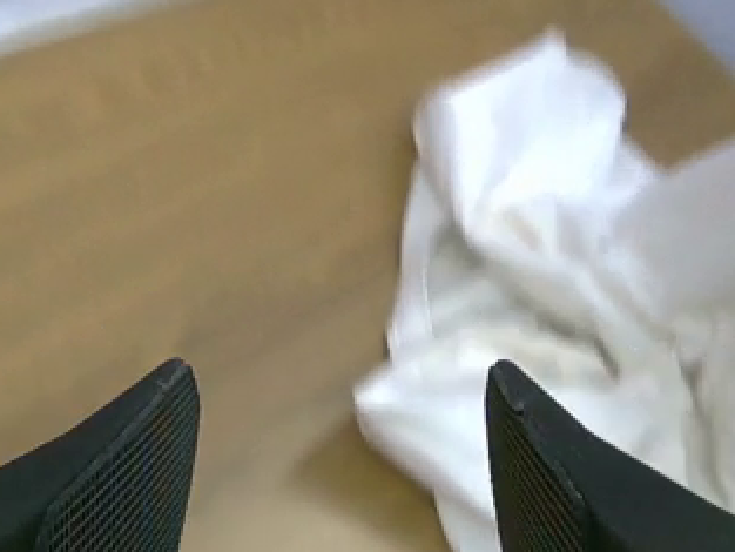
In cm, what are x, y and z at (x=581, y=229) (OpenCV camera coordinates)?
(13.1, -2.9, 56.4)

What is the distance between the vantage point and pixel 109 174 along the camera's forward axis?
1.785 feet

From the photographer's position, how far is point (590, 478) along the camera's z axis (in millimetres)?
95

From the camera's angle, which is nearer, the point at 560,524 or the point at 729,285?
the point at 560,524

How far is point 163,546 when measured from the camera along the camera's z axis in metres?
0.124

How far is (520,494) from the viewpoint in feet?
0.360

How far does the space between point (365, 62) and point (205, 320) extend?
0.795 feet

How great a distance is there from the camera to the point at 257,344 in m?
0.517

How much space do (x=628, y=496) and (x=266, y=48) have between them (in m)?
0.580

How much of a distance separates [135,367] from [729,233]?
318 millimetres

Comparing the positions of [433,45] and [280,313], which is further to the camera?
[433,45]

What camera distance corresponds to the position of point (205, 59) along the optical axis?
2.009 ft

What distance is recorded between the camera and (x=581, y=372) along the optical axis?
528 millimetres

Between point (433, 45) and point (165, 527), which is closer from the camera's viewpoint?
point (165, 527)

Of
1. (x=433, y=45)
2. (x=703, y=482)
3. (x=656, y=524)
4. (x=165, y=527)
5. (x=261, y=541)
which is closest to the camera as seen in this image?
(x=656, y=524)

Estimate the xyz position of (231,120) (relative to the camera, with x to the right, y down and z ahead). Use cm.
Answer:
(-8.8, -10.0, 59.2)

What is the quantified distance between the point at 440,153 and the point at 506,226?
6.1 cm

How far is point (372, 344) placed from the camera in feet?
1.768

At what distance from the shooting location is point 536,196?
0.584 meters

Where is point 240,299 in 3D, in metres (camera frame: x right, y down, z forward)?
(-0.073, 0.013, 0.528)

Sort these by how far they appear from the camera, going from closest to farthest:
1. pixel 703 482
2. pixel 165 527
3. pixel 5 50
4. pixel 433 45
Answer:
pixel 165 527
pixel 703 482
pixel 5 50
pixel 433 45

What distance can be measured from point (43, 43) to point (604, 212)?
37.6 cm

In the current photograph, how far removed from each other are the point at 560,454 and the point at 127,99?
0.521 metres
